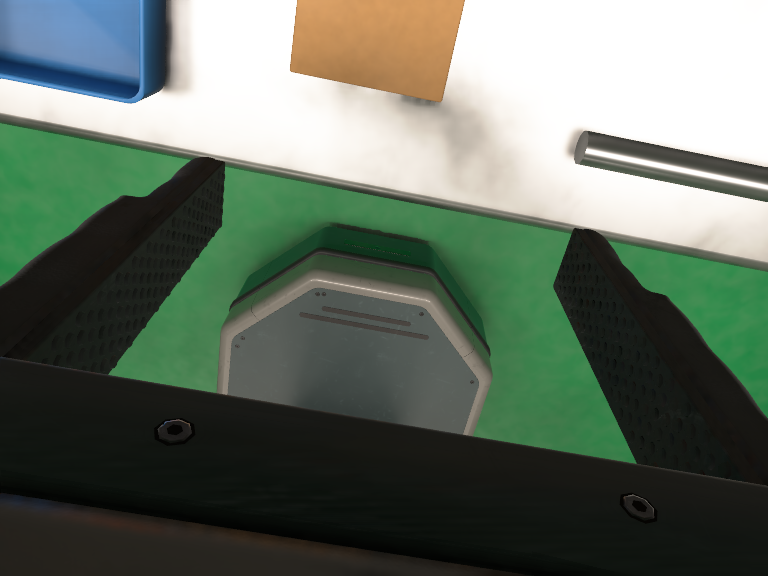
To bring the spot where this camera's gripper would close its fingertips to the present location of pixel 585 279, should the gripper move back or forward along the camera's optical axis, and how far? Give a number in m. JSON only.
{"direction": "back", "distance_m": 0.022}

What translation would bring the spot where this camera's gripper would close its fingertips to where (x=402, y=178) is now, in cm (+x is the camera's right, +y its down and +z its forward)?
(0.7, -4.7, 16.1)

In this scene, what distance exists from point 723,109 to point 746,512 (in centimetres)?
33.1

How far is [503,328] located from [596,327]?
1.263 m

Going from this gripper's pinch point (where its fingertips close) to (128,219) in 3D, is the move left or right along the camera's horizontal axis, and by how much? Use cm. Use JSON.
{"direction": "left", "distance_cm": 6.6}

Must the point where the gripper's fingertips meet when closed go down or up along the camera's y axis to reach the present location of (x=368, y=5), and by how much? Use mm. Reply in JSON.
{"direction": "up", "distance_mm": 132}

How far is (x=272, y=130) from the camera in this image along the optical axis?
0.357 meters

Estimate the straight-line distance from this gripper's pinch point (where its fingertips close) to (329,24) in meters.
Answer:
0.175

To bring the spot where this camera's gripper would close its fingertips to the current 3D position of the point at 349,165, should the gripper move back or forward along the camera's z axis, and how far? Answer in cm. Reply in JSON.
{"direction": "forward", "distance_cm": 15.8}

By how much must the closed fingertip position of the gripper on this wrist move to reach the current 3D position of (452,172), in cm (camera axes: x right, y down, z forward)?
(3.8, -5.0, 15.8)

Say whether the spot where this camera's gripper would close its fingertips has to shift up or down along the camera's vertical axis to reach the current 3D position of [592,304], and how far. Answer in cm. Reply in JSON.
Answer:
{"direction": "down", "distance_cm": 2.7}

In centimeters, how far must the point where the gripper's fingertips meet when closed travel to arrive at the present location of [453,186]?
17.2

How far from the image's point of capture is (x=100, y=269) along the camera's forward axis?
0.122m

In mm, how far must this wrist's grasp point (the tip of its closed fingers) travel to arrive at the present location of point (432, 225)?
1096

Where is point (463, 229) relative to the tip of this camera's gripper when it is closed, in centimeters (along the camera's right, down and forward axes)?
(17.1, -10.7, 108.7)

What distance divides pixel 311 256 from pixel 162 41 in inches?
32.70

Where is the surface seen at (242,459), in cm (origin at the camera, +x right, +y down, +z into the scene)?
(-1.7, 2.0, 6.9)

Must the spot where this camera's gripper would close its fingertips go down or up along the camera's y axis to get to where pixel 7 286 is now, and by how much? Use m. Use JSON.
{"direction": "down", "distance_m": 0.021}

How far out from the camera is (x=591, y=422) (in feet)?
5.035

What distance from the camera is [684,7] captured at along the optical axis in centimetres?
31.7
